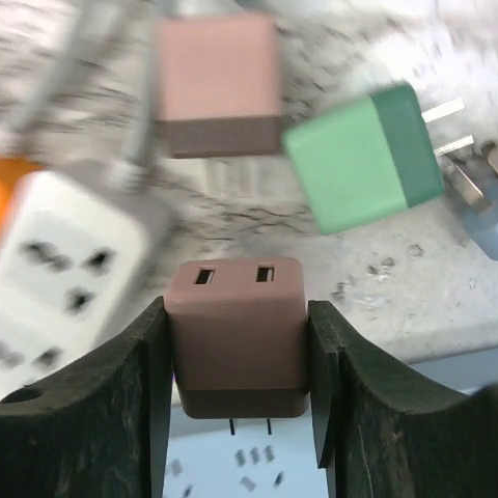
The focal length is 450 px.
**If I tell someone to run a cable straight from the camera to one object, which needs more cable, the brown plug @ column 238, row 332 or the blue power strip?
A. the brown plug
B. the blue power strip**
B. the blue power strip

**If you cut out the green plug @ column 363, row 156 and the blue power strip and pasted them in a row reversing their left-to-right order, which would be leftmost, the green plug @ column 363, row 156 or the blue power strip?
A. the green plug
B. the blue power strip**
A. the green plug

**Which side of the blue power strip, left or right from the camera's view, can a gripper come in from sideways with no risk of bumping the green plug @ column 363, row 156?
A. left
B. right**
A. left

